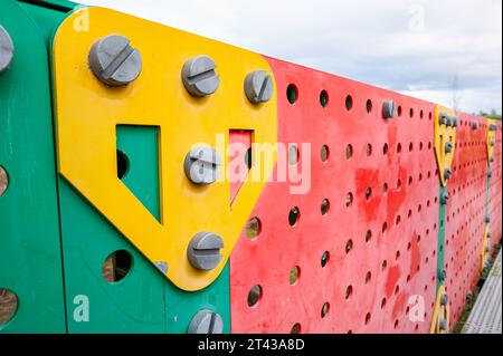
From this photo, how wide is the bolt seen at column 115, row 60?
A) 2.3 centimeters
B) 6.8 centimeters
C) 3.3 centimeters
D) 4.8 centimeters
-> B) 6.8 centimeters
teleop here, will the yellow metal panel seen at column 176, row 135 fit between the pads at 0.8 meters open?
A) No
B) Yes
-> B) Yes
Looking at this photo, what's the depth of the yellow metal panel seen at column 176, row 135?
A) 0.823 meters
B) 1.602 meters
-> A) 0.823 meters
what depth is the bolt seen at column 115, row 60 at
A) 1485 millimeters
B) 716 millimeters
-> B) 716 millimeters
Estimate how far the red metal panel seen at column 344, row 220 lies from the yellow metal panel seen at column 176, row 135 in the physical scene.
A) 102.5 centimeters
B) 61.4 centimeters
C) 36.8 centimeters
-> B) 61.4 centimeters
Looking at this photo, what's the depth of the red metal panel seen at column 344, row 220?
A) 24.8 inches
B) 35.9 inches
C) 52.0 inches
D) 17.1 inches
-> C) 52.0 inches
